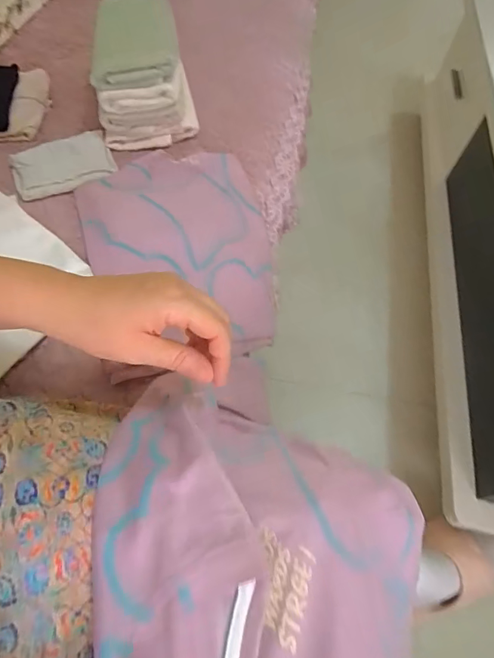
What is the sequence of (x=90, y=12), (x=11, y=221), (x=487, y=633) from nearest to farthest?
(x=11, y=221) < (x=90, y=12) < (x=487, y=633)

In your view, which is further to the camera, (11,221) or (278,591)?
(11,221)

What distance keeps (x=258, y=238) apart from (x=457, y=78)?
0.862 meters

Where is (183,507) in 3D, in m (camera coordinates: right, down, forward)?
(-0.044, 0.117, 0.315)

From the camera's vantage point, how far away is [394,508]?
0.393 meters

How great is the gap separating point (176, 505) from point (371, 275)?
90.9cm

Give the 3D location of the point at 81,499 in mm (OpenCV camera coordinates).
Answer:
(-124, 120, 340)

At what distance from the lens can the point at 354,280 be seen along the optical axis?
43.62 inches

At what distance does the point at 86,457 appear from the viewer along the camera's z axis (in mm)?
360

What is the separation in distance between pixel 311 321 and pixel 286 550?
2.426ft

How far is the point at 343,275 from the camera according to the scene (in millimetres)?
1108

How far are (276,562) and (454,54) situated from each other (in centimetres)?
130.2

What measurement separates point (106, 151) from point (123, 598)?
0.547 metres

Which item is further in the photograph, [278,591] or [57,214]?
[57,214]

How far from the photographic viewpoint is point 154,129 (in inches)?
23.61

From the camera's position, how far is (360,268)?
1.101 meters

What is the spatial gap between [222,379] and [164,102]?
0.447 metres

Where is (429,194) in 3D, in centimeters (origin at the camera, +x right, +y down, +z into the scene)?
(45.5, -34.6, 98.7)

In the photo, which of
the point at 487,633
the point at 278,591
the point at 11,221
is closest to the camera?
the point at 278,591

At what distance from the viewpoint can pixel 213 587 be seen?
0.302m

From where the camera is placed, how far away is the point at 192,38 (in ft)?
3.138

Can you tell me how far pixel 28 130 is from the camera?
24.19 inches

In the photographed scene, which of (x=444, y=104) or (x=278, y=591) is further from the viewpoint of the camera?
(x=444, y=104)
